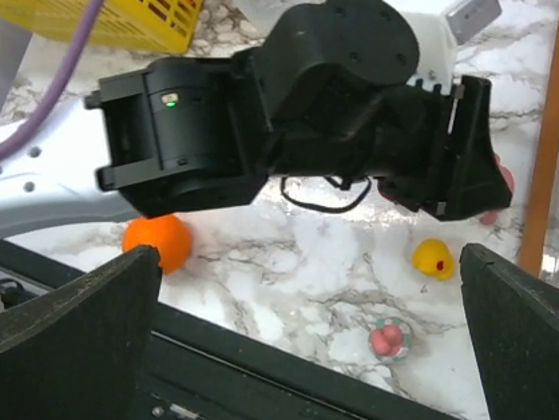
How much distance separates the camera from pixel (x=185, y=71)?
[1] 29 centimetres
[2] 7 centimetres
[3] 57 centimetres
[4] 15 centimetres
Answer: 1
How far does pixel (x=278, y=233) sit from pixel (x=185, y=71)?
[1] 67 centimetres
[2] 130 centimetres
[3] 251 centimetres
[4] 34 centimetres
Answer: 4
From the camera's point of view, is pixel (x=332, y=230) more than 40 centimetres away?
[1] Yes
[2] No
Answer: 1
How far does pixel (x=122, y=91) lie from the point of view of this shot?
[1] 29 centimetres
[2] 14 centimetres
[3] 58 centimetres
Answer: 1
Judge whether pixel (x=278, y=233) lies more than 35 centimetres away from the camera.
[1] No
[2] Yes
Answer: 2
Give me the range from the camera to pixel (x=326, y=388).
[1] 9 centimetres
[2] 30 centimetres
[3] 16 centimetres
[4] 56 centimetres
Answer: 4
